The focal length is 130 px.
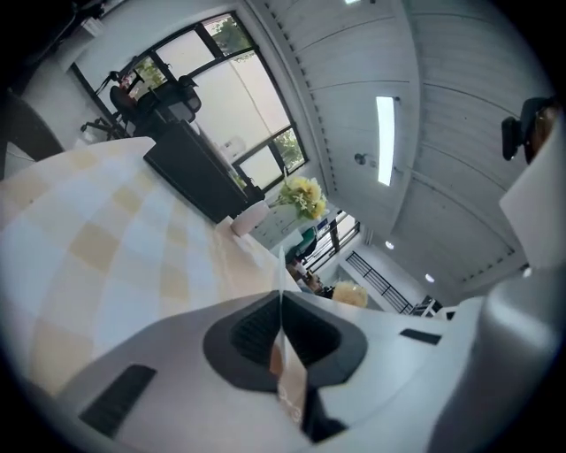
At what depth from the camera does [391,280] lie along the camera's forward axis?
301.2 cm

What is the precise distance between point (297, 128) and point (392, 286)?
469.8 centimetres

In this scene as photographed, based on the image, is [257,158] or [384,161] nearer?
[384,161]

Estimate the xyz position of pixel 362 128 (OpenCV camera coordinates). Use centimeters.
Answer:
(126.5, -152.2, 164.0)

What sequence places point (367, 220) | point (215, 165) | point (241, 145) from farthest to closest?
1. point (367, 220)
2. point (241, 145)
3. point (215, 165)

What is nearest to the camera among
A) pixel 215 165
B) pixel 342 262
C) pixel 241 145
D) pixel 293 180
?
pixel 215 165

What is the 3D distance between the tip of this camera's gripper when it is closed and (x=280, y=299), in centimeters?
1.4

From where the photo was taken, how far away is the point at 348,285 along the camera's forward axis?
0.608 ft

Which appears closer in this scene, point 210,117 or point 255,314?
point 255,314

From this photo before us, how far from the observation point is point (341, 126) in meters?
1.914

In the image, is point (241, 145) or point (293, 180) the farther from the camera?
point (241, 145)

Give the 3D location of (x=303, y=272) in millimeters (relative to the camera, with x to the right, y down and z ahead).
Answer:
(565, 1206, 3294)

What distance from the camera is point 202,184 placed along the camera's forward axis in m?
0.230

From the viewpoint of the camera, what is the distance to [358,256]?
3749mm

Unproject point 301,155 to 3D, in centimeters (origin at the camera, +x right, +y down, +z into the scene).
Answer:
(46.1, -167.1, 294.9)

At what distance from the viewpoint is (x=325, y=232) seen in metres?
3.709

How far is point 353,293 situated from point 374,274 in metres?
4.278

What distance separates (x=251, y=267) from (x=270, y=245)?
273.1 cm

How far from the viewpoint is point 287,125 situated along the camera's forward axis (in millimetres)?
2393

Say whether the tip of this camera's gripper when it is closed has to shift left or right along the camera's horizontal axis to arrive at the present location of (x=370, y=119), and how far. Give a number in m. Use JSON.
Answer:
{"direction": "right", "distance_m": 1.269}

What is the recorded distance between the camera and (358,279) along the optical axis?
11.245 feet

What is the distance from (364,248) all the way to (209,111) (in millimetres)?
5060

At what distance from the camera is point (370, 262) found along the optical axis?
352.8cm

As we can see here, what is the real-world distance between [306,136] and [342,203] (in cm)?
193.3

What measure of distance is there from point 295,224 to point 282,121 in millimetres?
2223

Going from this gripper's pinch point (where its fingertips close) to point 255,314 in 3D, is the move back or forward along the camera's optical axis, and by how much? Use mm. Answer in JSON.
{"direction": "back", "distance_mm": 32}

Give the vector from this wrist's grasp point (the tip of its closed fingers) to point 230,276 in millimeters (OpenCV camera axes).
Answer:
(-89, 28, 85)
